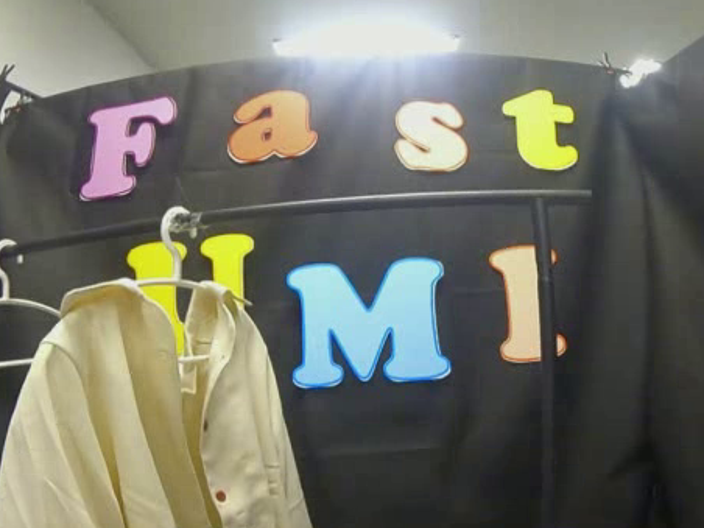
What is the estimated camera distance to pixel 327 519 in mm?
1020

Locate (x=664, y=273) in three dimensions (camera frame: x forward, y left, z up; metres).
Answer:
(0.982, -0.704, 0.003)

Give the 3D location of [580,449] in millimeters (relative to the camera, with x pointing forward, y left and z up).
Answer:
(1016, -539, -485)

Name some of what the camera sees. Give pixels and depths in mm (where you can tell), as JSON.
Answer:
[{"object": "smooth white plastic-looking hanger", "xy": [176, 268]}, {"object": "shirt", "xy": [139, 460], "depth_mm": 392}]

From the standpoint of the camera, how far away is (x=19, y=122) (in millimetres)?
1226

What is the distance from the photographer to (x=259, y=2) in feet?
7.981

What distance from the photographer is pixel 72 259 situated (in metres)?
1.137

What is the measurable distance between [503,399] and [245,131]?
3.158 ft

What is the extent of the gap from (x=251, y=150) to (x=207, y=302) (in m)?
0.716

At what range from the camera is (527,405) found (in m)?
1.047

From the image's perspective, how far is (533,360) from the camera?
3.470 ft

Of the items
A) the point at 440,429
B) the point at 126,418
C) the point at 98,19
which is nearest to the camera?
the point at 126,418

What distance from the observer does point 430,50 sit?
1259 millimetres

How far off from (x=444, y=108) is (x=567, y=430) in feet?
3.125

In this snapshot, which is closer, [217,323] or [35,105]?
[217,323]

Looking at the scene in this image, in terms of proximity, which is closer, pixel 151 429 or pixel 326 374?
pixel 151 429

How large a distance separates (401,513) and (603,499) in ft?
1.688

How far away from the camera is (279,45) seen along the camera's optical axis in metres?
2.783
